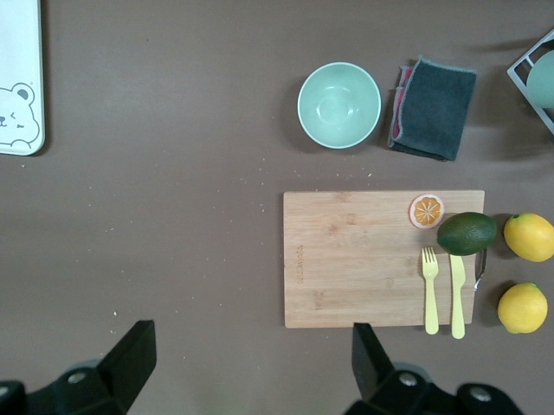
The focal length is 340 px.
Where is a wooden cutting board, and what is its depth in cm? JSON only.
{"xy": [381, 259], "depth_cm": 55.9}
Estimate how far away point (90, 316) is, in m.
0.59
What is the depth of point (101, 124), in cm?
53.4
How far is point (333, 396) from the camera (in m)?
0.62
